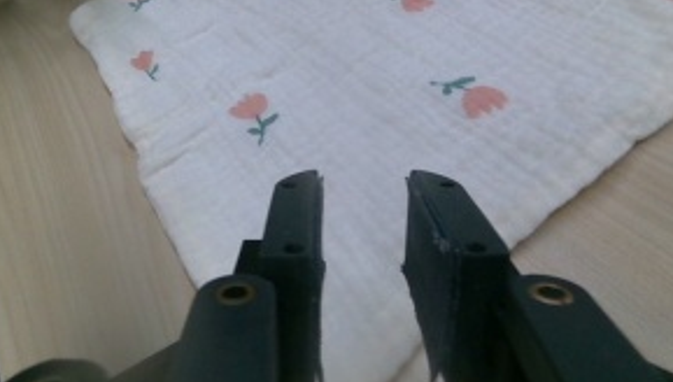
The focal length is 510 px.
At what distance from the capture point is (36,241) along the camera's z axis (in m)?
0.21

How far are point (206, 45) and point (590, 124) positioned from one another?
0.19 metres

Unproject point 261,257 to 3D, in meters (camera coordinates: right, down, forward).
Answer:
(-0.011, 0.010, 0.074)

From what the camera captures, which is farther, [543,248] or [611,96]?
[611,96]

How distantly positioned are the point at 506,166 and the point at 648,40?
0.276ft

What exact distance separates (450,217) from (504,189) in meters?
0.10

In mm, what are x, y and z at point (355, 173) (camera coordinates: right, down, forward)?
(7, -7, 193)

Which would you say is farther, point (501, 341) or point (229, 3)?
point (229, 3)

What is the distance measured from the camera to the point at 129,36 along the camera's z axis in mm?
290

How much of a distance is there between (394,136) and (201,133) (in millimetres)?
87

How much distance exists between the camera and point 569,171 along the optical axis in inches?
6.86

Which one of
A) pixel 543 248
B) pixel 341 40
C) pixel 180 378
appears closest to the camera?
pixel 180 378

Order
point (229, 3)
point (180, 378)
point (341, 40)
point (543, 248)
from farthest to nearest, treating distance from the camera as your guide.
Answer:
point (229, 3) → point (341, 40) → point (543, 248) → point (180, 378)

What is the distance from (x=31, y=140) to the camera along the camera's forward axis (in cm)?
25.0

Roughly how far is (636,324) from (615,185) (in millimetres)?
48

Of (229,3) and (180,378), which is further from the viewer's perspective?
(229,3)

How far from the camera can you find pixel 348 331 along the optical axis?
6.16 inches

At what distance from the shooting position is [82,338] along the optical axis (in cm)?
17.4

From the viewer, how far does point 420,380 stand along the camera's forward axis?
144mm

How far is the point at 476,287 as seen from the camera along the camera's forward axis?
76 millimetres

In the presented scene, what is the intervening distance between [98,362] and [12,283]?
0.06 m

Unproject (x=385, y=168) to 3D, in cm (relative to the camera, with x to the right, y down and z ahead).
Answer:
(1.8, -0.8, 19.1)

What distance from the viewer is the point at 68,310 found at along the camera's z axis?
0.18m
